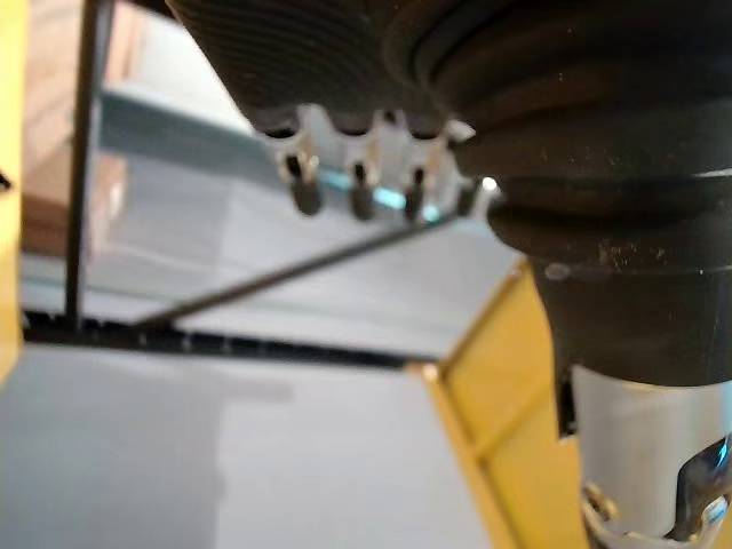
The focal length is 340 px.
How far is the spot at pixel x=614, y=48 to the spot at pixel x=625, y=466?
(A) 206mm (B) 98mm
(B) 98mm
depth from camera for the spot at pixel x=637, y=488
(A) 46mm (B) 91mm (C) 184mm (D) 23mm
(B) 91mm
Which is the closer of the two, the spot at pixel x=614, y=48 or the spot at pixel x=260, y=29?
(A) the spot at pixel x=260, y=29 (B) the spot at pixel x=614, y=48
(B) the spot at pixel x=614, y=48
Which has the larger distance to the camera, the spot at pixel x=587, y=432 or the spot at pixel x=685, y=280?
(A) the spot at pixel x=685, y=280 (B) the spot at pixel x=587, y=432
(B) the spot at pixel x=587, y=432
